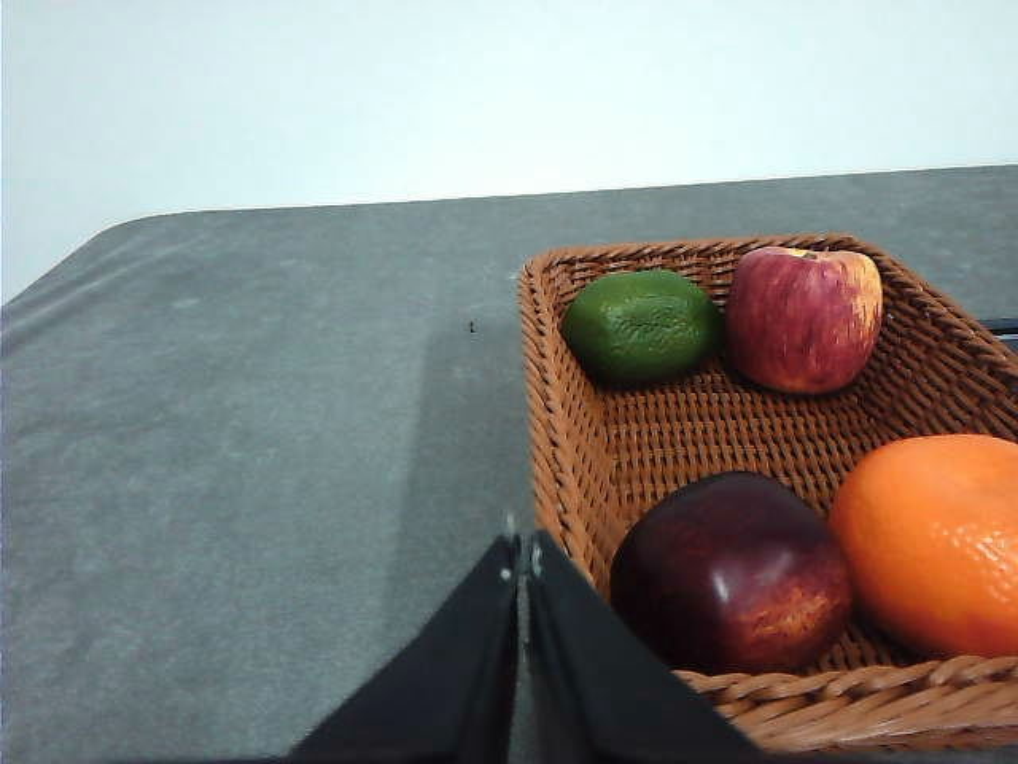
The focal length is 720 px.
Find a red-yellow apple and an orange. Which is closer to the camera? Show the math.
Red-yellow apple: at (807, 315), depth ≈ 33.0 cm
Orange: at (931, 543), depth ≈ 20.7 cm
Depths: 20.7 < 33.0
Closer to the camera: orange
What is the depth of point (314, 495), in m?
0.339
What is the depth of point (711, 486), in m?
0.223
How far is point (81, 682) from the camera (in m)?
0.255
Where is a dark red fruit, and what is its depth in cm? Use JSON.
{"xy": [732, 575], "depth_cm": 19.7}
